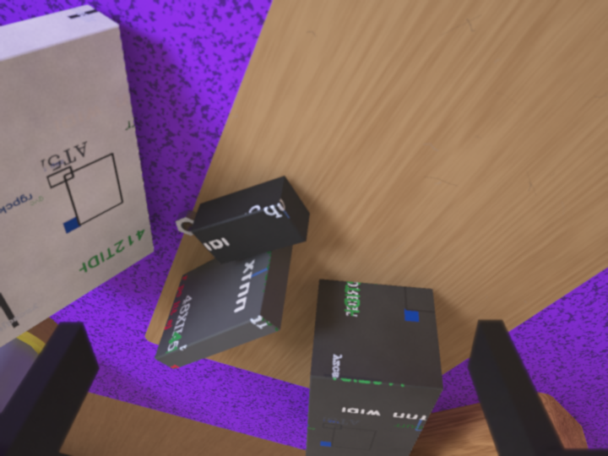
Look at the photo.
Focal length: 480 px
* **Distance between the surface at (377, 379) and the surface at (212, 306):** 9.8 cm
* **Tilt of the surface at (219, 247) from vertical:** 90°
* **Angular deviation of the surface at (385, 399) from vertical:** 90°
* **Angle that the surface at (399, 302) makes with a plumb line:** 0°
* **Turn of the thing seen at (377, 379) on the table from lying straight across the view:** 89°
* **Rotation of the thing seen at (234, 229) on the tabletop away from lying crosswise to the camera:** 27°
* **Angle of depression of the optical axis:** 43°
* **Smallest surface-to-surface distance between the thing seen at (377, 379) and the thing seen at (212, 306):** 3.7 cm
